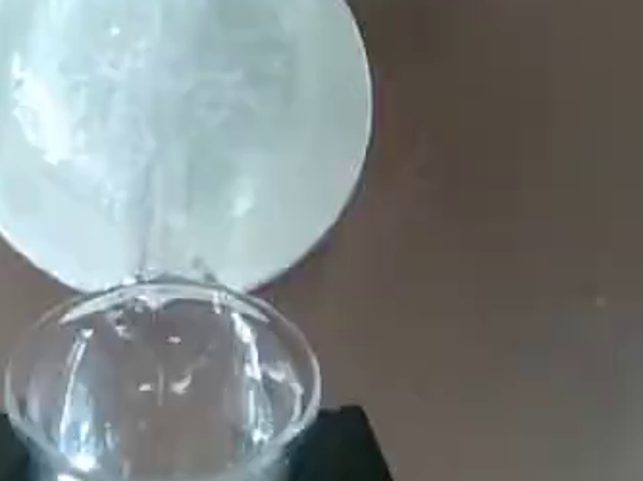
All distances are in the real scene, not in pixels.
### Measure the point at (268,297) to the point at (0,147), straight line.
112 mm

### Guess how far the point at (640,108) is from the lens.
267 mm

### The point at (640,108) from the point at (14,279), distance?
227 mm

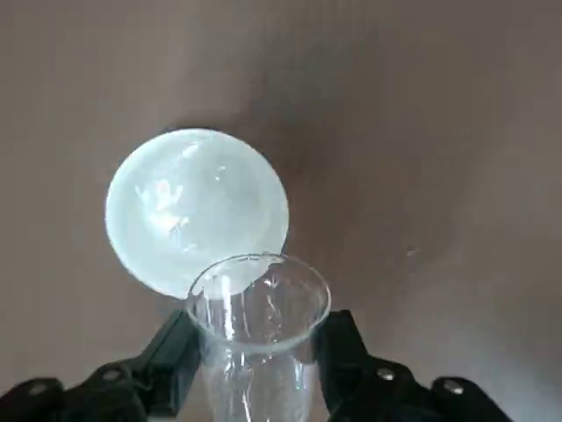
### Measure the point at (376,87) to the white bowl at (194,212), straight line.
168 mm

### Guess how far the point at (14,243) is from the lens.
252 mm

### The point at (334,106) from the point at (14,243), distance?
262 mm

